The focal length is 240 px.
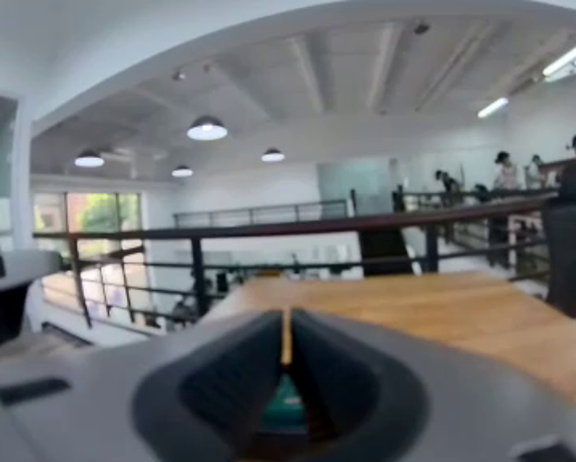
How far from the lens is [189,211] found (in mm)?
7572

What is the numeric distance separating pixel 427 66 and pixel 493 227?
11.809ft

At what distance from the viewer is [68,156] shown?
463.9 cm

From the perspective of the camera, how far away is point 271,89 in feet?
15.79

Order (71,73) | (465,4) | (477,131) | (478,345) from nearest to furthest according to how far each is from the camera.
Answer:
(478,345), (465,4), (71,73), (477,131)

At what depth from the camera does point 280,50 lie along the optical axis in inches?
136.99

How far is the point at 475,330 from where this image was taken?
1.634 ft

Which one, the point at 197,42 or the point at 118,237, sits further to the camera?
the point at 118,237

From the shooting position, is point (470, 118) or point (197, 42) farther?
point (470, 118)

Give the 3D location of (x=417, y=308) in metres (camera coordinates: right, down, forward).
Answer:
(0.379, 0.237, 0.668)

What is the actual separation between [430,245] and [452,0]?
4.529 feet

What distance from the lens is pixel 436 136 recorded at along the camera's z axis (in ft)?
18.82

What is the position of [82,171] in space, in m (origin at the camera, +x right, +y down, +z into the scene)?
(-5.239, -1.342, 4.934)

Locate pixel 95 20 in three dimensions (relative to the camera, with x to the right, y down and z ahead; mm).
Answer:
(-1876, -1940, 1403)

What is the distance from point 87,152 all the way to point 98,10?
3.26 meters

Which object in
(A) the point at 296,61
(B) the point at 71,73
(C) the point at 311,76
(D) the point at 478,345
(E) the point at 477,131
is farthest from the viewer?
(E) the point at 477,131

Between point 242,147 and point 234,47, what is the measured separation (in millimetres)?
5906

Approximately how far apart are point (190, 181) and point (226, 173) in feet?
4.24

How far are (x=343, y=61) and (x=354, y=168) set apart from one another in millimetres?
3188

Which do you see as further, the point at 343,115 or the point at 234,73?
the point at 343,115

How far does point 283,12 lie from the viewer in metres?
1.01

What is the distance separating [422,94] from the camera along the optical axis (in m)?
4.99

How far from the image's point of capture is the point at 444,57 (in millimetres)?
3379
